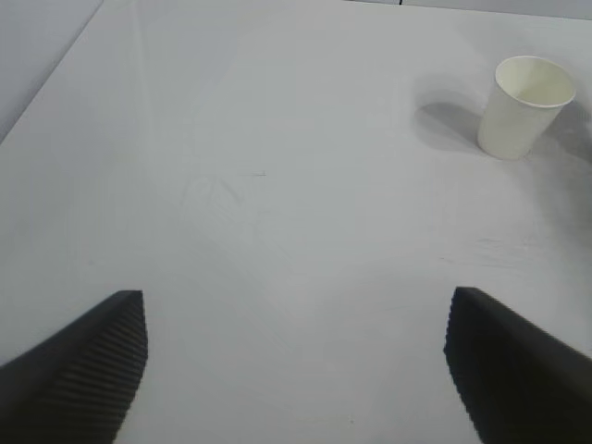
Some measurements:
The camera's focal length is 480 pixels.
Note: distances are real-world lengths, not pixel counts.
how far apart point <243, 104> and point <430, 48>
Around 26.4 cm.
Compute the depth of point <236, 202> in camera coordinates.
It's 46.8 cm away.
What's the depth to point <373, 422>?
35.0 cm.
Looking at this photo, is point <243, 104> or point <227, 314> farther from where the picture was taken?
Point <243, 104> is the more distant one.
